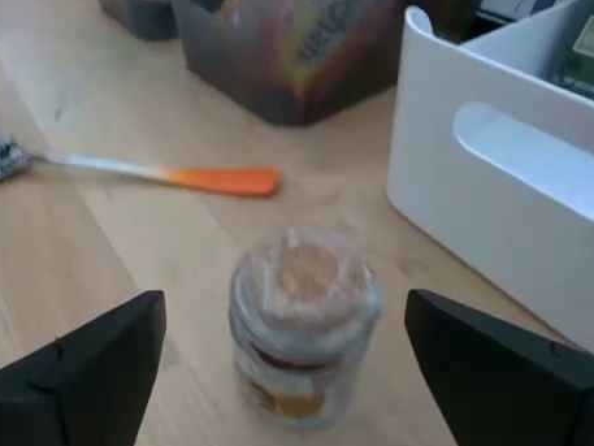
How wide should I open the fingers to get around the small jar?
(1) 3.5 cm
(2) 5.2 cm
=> (1)
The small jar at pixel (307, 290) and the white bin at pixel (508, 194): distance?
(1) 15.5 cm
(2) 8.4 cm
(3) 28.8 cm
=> (2)
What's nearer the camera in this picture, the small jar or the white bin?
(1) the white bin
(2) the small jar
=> (2)
